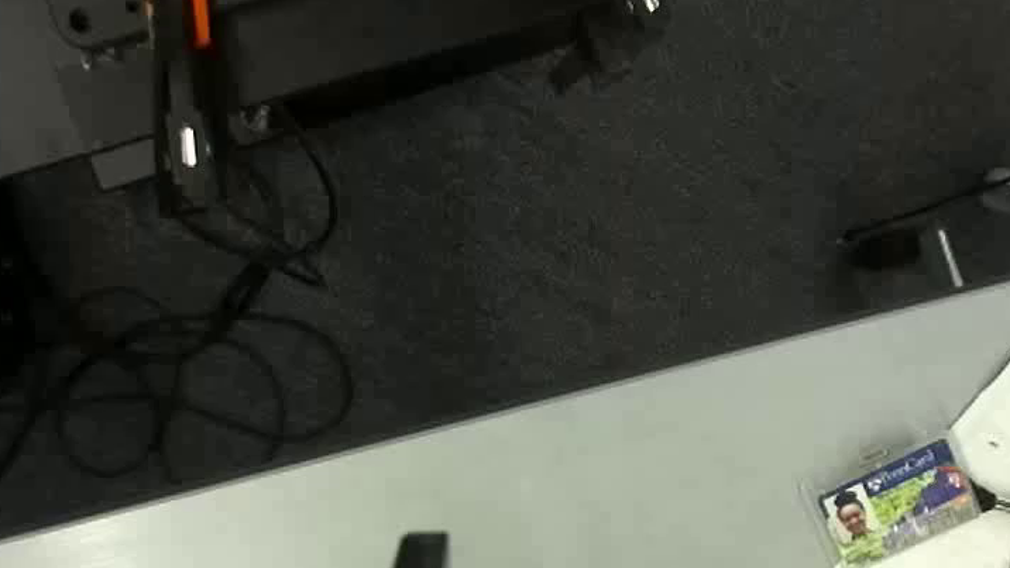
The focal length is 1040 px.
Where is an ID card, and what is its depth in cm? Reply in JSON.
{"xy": [906, 501], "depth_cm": 63.0}
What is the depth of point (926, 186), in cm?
131.9
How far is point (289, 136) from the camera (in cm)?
119.0
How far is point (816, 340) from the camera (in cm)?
61.4
